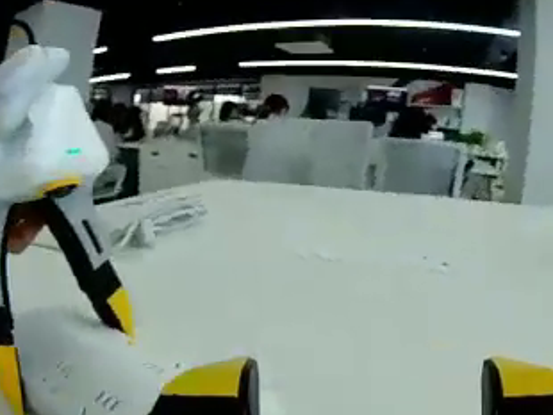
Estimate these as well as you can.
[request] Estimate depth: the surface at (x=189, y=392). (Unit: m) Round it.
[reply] 0.1
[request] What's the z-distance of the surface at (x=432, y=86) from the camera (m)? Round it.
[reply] 4.3
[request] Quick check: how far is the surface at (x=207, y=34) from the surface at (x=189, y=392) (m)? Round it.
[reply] 5.5
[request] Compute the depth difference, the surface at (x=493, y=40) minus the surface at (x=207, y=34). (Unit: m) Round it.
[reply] -1.1
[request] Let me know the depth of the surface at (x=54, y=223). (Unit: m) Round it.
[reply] 0.2
